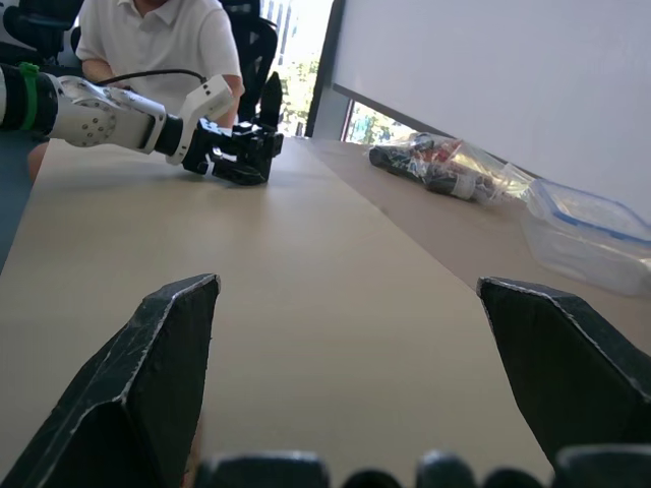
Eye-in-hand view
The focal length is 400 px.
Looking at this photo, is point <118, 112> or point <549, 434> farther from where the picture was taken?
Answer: point <118, 112>
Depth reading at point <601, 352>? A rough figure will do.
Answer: about 63 millimetres
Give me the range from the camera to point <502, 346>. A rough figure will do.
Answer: about 92 millimetres
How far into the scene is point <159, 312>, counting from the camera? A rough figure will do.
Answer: about 71 millimetres
